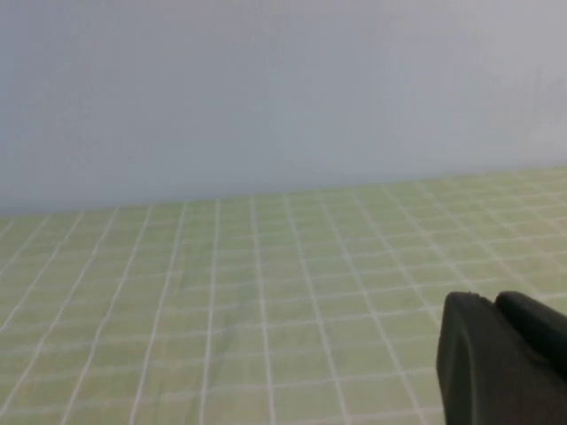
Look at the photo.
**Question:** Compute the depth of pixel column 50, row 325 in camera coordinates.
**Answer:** 19.2 inches

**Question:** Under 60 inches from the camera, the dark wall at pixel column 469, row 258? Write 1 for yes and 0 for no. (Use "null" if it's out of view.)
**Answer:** null

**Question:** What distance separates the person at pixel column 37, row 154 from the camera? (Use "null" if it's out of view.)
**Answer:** null

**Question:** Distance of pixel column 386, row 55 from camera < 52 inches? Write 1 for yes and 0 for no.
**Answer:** 1

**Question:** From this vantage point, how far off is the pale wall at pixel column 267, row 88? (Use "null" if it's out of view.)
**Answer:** 28.0 inches

